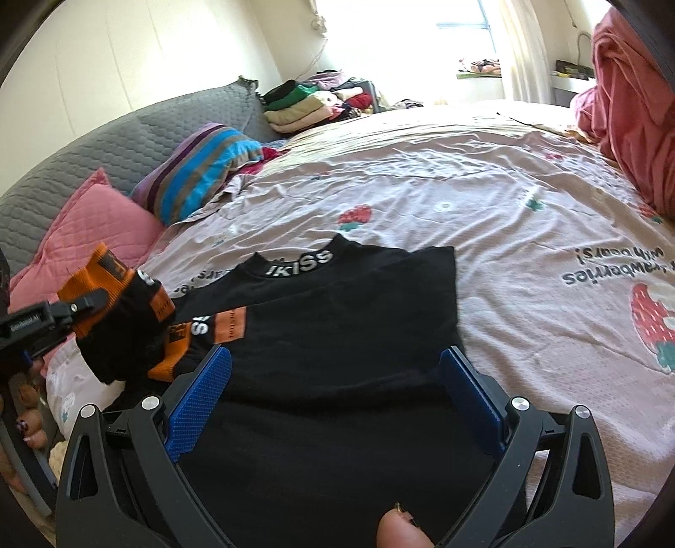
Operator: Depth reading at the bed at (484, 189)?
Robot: Maybe 35.7 centimetres.
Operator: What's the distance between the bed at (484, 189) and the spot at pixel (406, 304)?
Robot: ~27.8 centimetres
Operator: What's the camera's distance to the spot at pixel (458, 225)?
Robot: It's about 31.5 centimetres away.
